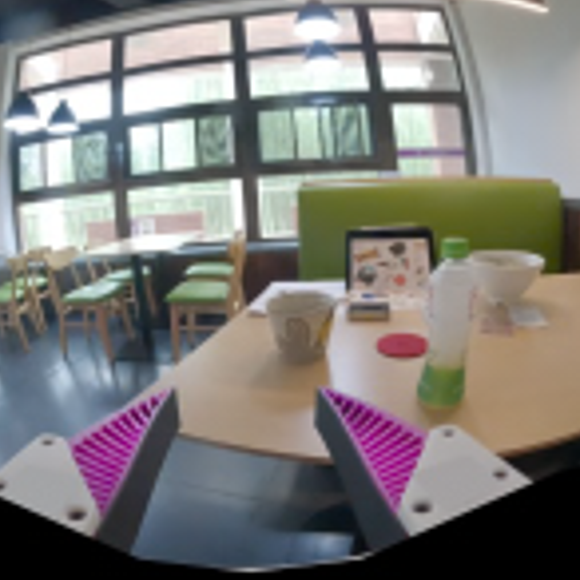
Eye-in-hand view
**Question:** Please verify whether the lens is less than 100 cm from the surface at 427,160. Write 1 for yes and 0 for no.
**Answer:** 0

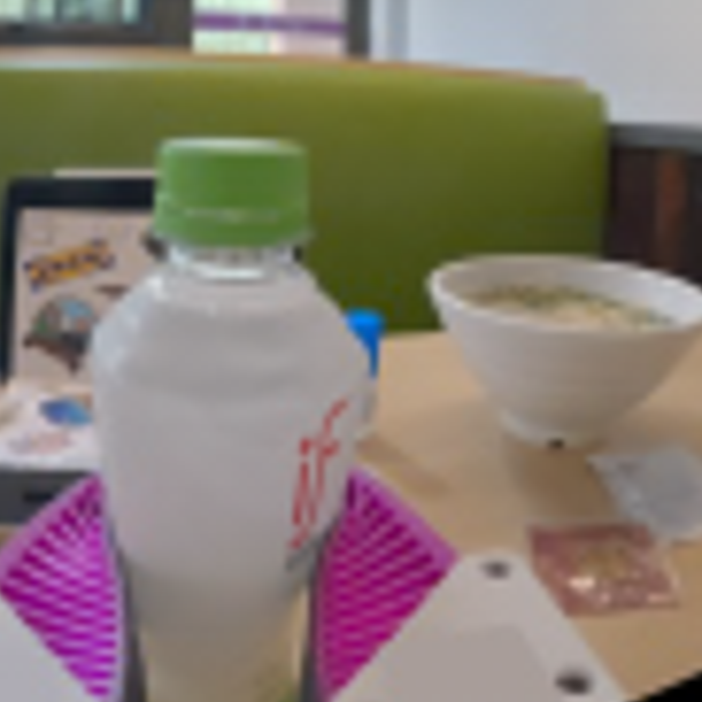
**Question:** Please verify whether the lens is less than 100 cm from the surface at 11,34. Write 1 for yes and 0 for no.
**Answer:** 0

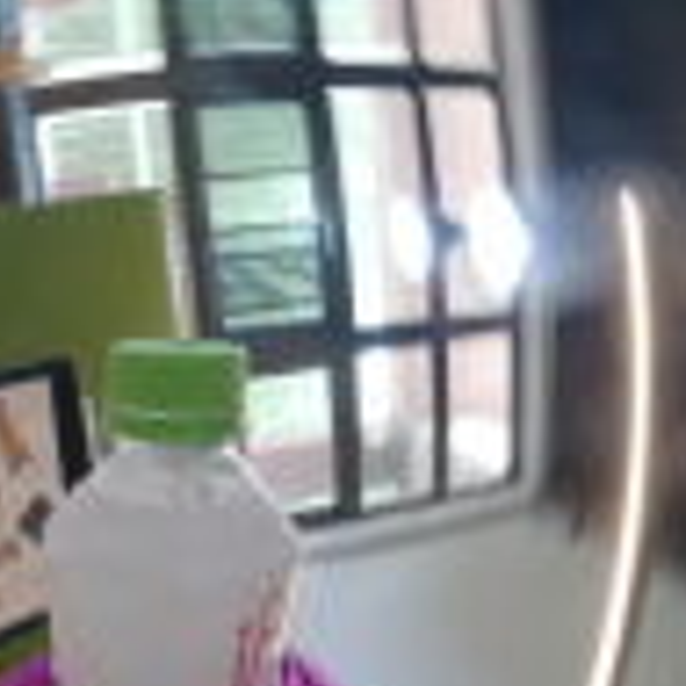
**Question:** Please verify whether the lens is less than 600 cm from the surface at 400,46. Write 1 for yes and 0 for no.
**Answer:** 1

